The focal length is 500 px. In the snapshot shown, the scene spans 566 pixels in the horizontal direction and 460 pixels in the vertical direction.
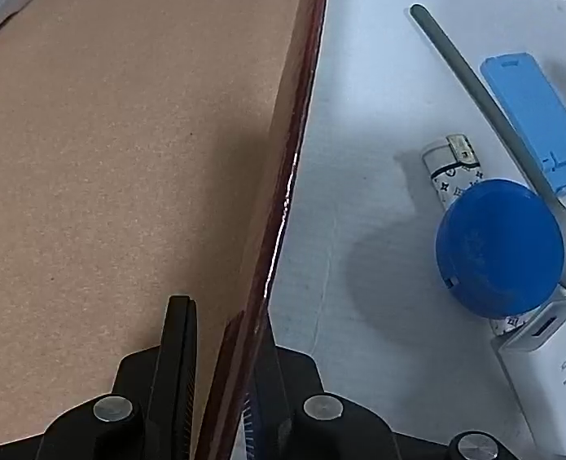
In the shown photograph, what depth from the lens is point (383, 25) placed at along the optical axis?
0.746 ft

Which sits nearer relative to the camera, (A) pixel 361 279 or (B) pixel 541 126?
(A) pixel 361 279

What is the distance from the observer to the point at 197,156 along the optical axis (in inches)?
7.52

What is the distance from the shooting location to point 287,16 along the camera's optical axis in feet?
0.740

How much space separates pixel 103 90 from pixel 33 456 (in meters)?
0.165

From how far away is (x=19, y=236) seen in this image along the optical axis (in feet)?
0.555

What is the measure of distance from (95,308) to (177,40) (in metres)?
0.126

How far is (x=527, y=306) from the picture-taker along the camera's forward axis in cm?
15.6

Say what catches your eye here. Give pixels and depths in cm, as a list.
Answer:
- blue phone stand (541,113): 21.4 cm
- blue round lid (500,248): 16.0 cm
- white charger (565,387): 14.2 cm
- grey spoon (488,97): 21.4 cm
- patterned lighter (451,170): 18.9 cm

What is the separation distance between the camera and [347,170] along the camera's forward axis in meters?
0.194

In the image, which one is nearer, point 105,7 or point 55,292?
point 55,292

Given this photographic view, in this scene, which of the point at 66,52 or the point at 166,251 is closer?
the point at 166,251

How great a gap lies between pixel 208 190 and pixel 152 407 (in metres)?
0.113

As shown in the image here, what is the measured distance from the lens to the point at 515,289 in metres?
0.155

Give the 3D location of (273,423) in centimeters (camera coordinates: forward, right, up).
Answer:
(8.1, -0.1, -3.3)

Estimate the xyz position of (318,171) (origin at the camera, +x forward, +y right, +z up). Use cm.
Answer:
(19.2, 1.4, 2.2)

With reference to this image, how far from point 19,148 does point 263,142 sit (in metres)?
0.101

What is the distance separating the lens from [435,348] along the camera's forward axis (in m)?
0.171
